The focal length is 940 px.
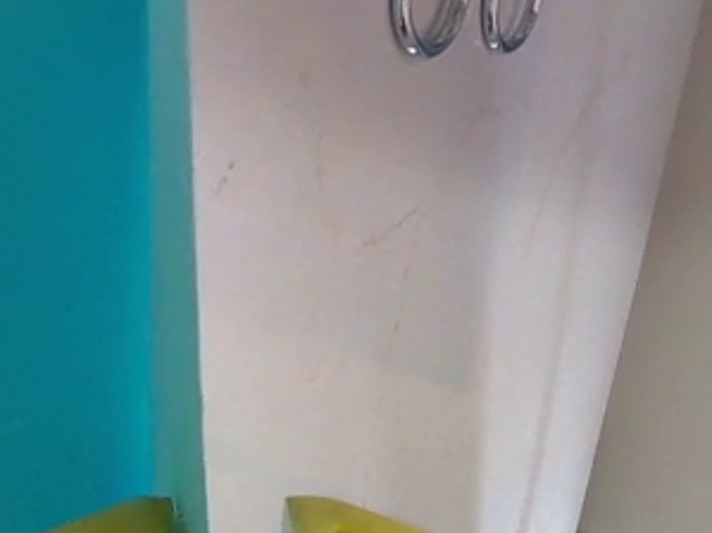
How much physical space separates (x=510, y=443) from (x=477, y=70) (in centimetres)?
22.0

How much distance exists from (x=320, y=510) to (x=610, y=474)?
72.4 cm

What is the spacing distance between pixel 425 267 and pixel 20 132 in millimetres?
184

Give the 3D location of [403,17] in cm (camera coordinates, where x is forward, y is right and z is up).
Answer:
(23.4, 1.2, 6.2)

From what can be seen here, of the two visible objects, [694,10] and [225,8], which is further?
[694,10]

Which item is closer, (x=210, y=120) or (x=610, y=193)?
(x=210, y=120)

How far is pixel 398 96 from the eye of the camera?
25.0 centimetres

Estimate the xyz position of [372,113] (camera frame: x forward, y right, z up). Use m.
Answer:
(0.237, 0.004, 0.039)

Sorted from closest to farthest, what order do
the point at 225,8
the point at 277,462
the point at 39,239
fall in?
the point at 39,239
the point at 225,8
the point at 277,462

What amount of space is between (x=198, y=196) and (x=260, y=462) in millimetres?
81

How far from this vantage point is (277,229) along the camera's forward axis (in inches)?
8.20

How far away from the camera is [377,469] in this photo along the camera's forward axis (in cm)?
30.4

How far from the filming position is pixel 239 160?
0.612 ft

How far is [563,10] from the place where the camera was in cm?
37.2

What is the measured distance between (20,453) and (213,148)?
2.60 inches

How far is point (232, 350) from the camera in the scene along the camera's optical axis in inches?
7.97

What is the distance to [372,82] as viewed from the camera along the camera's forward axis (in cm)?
23.3

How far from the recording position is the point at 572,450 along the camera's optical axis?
62.6 cm

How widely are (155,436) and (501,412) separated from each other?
0.270m

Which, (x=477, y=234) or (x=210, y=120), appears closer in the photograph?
(x=210, y=120)

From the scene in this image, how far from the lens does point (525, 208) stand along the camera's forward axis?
0.389 m

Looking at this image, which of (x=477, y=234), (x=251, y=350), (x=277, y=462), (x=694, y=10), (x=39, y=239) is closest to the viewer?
(x=39, y=239)

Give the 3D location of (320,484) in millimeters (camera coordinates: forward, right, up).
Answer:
(265, -11, -60)
